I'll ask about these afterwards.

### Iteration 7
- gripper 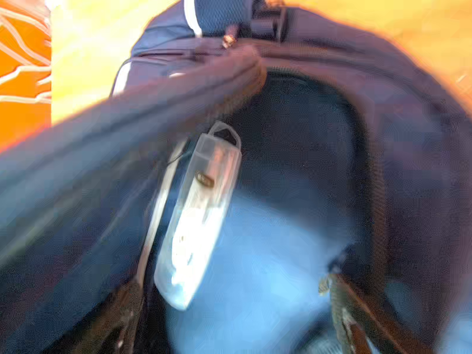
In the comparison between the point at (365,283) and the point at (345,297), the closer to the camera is the point at (345,297).
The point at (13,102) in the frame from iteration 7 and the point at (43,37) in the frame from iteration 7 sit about 185 mm from each other.

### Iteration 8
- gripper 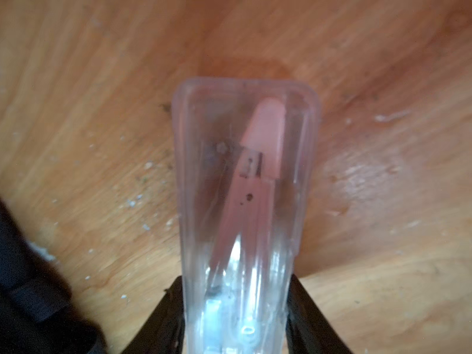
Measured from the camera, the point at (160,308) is 72 mm away.
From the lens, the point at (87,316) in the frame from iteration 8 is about 153 mm away.

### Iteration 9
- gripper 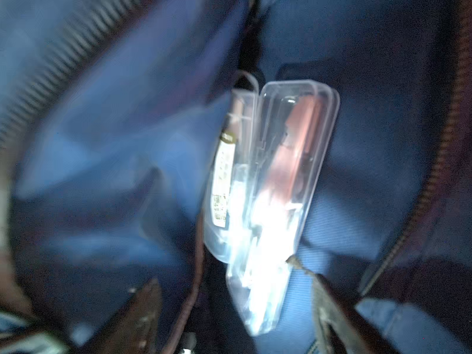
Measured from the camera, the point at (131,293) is 129 mm away.
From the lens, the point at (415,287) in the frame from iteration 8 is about 88 mm away.

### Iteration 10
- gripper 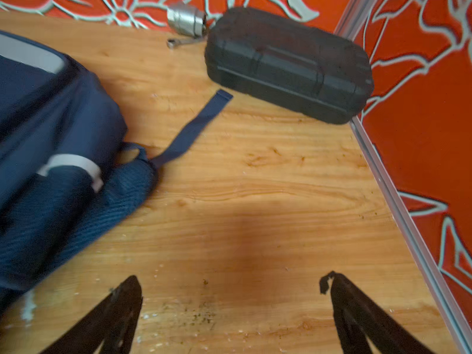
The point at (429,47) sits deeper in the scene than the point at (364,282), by 64 mm.
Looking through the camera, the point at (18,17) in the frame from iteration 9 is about 48 mm away.
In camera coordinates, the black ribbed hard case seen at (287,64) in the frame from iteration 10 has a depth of 269 mm.
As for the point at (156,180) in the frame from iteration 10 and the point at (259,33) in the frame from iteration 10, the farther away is the point at (259,33) in the frame from iteration 10.
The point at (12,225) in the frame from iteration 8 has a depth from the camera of 128 mm.
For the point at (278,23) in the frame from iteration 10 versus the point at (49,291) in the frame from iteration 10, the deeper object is the point at (278,23) in the frame from iteration 10.
